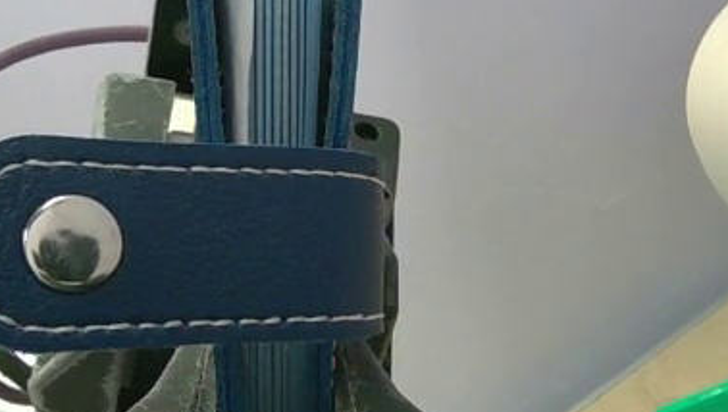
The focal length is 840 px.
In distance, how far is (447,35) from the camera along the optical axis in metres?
0.764

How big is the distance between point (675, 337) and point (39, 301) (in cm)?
84.4

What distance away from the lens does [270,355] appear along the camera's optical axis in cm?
10.7

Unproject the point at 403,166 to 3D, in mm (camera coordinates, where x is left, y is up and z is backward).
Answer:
(-35, 36, -783)

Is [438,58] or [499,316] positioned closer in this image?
[438,58]

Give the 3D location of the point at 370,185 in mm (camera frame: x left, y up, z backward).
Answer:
(-1, 2, -101)

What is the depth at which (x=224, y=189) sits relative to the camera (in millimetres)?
92

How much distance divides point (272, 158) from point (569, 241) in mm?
757

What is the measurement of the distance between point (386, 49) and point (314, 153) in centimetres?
67.3

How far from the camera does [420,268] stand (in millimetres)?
805

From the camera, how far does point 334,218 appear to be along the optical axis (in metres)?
0.098

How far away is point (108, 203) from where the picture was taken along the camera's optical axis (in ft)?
0.276

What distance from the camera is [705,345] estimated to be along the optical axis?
29.95 inches

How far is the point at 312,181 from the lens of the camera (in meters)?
0.097

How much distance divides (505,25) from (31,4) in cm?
41.5

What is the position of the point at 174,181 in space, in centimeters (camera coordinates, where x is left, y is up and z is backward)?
(2.0, 0.3, -8.8)

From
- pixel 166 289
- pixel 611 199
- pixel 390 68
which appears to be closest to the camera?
pixel 166 289

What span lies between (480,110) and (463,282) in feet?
0.536

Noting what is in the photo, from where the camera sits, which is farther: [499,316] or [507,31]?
[499,316]

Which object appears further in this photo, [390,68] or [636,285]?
[636,285]

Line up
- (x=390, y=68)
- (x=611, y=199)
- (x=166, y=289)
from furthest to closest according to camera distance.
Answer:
1. (x=611, y=199)
2. (x=390, y=68)
3. (x=166, y=289)

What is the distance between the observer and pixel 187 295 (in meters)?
0.088

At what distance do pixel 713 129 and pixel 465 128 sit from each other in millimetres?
214
